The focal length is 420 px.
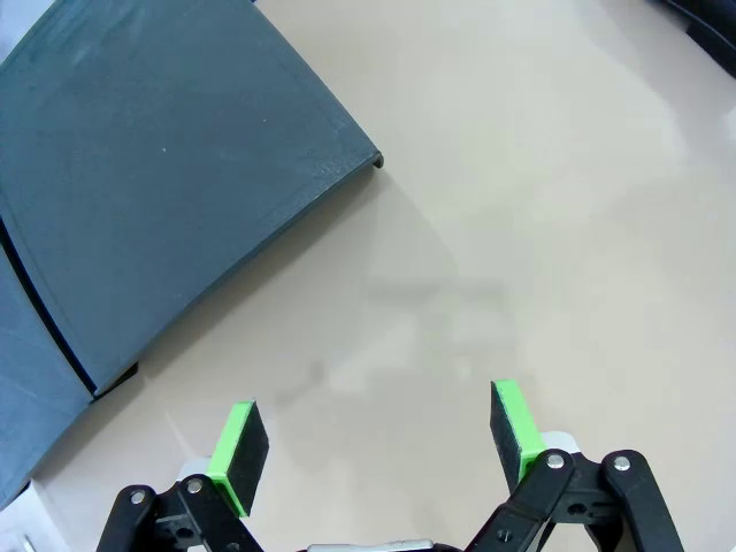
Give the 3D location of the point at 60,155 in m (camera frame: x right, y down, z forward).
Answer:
(-0.187, -0.077, 0.193)

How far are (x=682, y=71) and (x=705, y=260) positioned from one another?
14.8 cm

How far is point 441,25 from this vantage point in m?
0.257

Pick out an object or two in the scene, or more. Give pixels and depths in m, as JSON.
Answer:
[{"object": "stand", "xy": [151, 173], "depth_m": 0.195}]

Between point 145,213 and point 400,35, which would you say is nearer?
point 145,213

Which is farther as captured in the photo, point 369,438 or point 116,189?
point 369,438

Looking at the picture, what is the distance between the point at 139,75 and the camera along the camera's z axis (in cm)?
18.8

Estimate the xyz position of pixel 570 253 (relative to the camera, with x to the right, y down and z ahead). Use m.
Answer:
(0.120, -0.018, 0.230)

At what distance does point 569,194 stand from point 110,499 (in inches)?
16.31

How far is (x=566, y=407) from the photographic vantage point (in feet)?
0.728

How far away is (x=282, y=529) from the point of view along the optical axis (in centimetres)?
24.3

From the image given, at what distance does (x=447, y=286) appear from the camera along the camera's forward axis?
9.48 inches

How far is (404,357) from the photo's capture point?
0.241 meters

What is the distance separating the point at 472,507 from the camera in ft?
0.738

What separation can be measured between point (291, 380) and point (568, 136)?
23.5 centimetres

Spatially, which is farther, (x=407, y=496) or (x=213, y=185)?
(x=407, y=496)

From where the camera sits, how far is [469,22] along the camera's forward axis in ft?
0.832

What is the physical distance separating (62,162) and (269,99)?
13.5 centimetres
